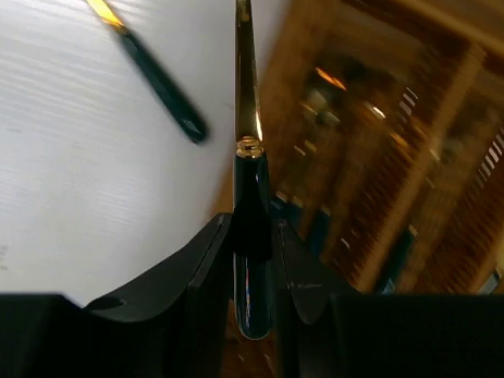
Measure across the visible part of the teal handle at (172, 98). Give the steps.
Actual size ≈ 8.0 cm
Edges: (122, 30), (204, 140)
Size in the image = √((204 - 122)² + (140 - 30)²) = 137 px
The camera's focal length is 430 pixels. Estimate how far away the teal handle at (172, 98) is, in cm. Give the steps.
Distance = focal length · actual size / size in the image = 430 · 8.0 / 137 = 25.1 cm
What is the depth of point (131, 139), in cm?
26.8
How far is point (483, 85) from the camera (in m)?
0.295
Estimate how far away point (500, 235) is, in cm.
28.6
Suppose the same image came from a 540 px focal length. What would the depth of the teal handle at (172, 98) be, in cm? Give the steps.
Distance = focal length · actual size / size in the image = 540 · 8.0 / 137 = 31.5 cm
